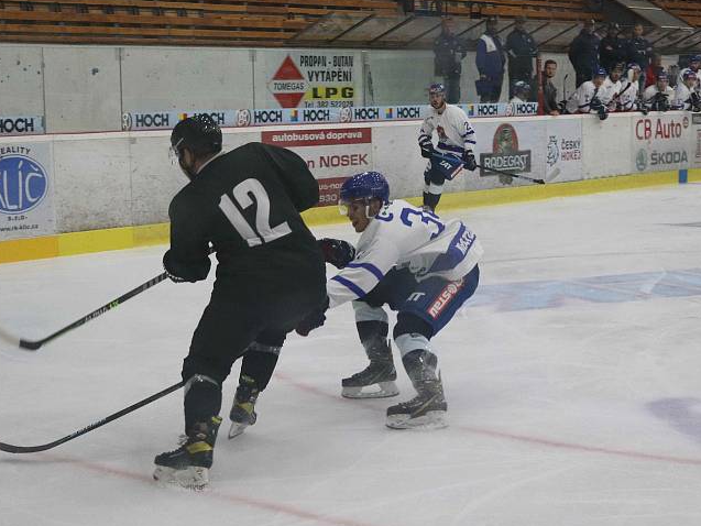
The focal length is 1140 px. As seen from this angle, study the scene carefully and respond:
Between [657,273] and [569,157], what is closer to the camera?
[657,273]

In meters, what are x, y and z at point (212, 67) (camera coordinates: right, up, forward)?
(-1.68, 2.38, 13.88)

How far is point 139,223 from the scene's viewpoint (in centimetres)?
1023

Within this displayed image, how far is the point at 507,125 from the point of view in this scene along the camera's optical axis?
1391cm

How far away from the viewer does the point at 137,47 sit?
13226 millimetres

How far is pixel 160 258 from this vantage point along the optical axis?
30.9 feet

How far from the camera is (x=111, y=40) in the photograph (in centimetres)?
1329

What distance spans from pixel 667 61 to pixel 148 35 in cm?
1089

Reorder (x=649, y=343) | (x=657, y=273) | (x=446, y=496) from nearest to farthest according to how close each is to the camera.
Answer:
(x=446, y=496) < (x=649, y=343) < (x=657, y=273)

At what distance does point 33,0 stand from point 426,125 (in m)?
4.68

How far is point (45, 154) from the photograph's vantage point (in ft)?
31.0

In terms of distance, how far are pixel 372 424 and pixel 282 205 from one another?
1127mm

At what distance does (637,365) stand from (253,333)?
235 centimetres

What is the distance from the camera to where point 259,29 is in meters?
14.9

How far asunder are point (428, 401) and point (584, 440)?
2.01 ft

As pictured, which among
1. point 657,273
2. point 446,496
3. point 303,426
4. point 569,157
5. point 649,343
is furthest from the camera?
point 569,157

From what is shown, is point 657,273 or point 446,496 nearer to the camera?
point 446,496

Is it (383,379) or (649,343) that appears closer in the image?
(383,379)

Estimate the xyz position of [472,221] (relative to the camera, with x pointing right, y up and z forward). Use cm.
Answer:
(129, 43, 1196)

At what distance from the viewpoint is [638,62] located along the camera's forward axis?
1767 cm

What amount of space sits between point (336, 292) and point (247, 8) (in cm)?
1138

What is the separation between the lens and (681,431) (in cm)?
426

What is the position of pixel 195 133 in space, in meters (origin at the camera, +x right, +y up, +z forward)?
(-0.51, 0.42, 3.73)
